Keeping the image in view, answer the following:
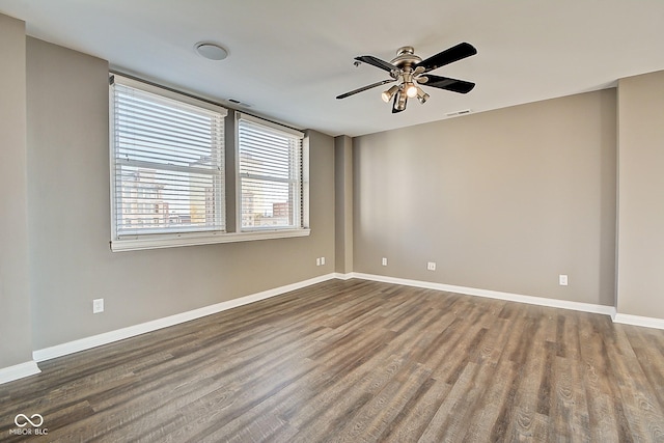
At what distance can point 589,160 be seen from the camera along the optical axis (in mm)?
3609

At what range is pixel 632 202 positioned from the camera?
3.16 m

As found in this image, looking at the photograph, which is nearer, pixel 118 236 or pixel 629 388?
pixel 629 388

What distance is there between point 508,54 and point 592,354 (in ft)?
8.71

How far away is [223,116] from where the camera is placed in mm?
3771

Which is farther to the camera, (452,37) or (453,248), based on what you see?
(453,248)

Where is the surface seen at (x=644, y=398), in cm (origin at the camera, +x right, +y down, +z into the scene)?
(200, 113, 193)

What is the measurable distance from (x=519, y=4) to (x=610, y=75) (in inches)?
75.6

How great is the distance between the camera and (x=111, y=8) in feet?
6.71

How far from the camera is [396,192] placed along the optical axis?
16.8 ft

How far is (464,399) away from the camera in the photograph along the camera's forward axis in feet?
6.38

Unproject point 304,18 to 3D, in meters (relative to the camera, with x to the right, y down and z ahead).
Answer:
(-0.19, -1.44, 2.15)

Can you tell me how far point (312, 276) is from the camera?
203 inches

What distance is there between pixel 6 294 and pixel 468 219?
16.2ft

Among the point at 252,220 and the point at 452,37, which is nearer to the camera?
the point at 452,37

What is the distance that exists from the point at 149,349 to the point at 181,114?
2.41m

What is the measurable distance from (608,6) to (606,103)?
1965 mm

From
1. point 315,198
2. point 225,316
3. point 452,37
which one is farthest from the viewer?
point 315,198

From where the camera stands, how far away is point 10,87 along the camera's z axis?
2176mm

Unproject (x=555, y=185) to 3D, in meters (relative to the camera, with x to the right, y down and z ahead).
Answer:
(2.81, -0.46, 3.81)

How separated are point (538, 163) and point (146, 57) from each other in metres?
4.53

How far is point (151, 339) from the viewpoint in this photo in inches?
114

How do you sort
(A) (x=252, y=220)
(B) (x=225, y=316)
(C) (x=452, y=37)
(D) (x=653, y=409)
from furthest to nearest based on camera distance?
1. (A) (x=252, y=220)
2. (B) (x=225, y=316)
3. (C) (x=452, y=37)
4. (D) (x=653, y=409)
